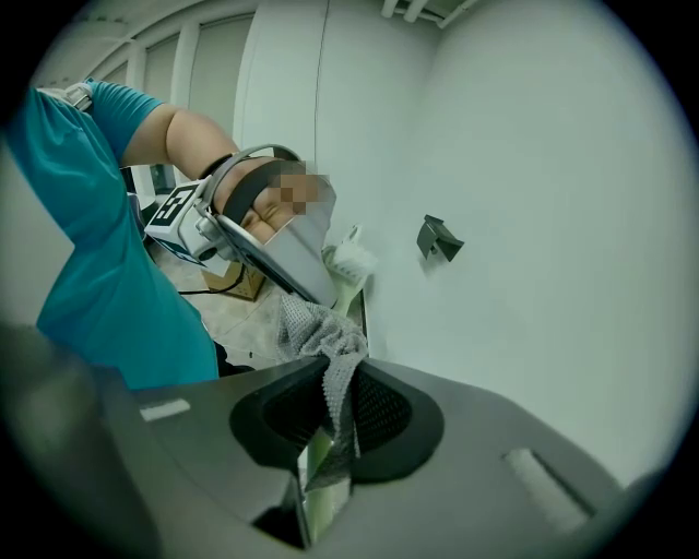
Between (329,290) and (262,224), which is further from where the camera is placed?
(329,290)

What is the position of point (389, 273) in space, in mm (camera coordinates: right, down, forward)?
(295, -10, 1136)

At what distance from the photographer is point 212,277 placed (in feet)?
3.788

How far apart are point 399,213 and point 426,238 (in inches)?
23.21

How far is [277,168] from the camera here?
10.7cm

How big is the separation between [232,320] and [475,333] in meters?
1.593

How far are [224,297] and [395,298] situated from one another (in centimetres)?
148.7

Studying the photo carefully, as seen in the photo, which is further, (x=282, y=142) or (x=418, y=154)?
(x=282, y=142)

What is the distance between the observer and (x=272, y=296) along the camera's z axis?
1.458 meters

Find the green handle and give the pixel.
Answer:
(318, 507)

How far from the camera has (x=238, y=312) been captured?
1264mm

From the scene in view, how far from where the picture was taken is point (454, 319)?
50.9 cm

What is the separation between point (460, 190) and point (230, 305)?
178.9 cm

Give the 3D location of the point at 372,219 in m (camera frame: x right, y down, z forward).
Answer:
(0.265, -0.569, 1.645)

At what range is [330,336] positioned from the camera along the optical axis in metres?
0.110

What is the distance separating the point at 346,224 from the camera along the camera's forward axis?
1706 millimetres

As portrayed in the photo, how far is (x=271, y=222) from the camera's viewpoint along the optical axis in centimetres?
9.8

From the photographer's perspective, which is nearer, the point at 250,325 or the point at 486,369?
the point at 486,369
